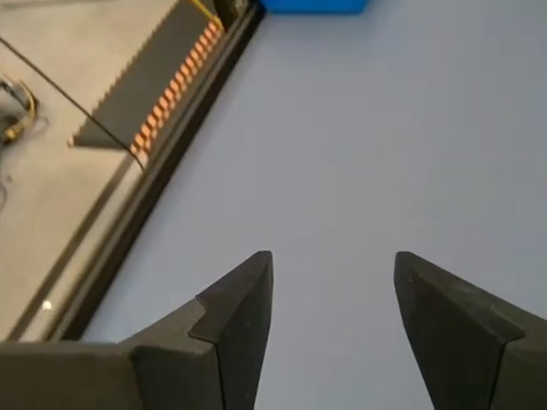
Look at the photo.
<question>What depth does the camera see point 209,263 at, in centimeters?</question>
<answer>I'd estimate 30 centimeters.</answer>
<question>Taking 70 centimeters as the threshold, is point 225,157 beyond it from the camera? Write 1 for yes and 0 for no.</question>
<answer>0</answer>
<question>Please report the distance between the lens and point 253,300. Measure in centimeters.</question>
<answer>Maybe 8 centimeters.</answer>
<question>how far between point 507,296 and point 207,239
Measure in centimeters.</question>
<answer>roughly 22 centimeters</answer>
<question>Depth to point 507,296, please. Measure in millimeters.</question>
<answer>Point 507,296 sits about 216 millimeters away.</answer>
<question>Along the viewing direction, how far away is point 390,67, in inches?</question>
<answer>Point 390,67 sits about 14 inches away.</answer>
